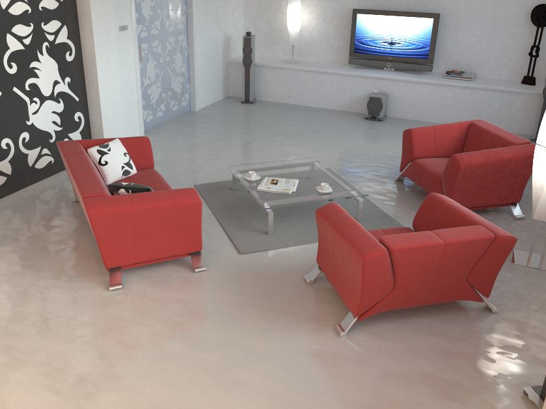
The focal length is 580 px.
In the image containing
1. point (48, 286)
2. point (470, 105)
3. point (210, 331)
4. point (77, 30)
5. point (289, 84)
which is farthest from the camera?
point (289, 84)

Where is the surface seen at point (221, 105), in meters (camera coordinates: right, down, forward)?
(-0.88, -1.68, 9.81)

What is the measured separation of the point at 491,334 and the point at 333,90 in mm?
6156

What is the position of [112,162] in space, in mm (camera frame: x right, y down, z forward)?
(-1558, -412, 5569)

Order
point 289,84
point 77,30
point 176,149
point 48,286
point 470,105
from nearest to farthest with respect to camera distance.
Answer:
point 48,286, point 77,30, point 176,149, point 470,105, point 289,84

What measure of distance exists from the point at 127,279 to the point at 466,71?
267 inches

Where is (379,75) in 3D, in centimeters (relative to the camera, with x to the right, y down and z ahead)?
(167, -203, 918)

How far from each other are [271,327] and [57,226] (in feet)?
8.45

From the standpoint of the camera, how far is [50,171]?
263 inches

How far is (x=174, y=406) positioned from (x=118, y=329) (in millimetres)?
895

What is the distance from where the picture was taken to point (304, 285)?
469 cm

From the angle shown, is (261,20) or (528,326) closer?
(528,326)

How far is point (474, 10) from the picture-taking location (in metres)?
8.88

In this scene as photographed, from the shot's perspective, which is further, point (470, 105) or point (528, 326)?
point (470, 105)

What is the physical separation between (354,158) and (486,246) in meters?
3.67

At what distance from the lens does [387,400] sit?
3527mm

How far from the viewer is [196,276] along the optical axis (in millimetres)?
4773

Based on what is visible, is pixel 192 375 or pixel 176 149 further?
pixel 176 149

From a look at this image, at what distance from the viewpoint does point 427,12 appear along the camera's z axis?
360 inches

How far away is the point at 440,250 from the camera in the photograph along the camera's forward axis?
12.8 feet

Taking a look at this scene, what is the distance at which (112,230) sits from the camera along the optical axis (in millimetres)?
4440

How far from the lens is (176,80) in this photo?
8.96 m

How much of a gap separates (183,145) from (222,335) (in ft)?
13.9
